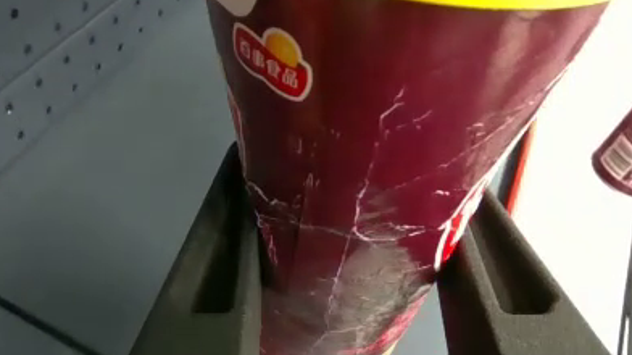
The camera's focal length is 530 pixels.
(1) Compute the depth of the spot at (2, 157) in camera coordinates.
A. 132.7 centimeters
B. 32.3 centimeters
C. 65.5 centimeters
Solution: B.
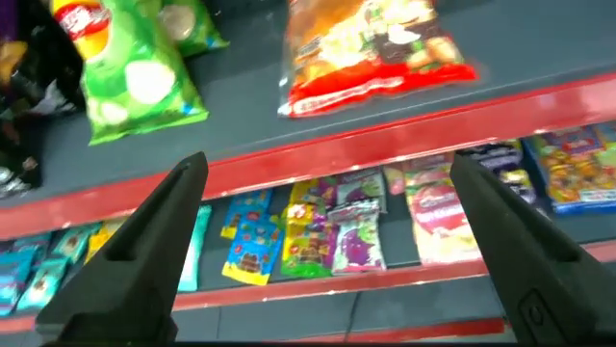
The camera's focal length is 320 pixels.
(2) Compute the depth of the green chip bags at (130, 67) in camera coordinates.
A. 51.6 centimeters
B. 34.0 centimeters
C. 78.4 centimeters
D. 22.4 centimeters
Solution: B.
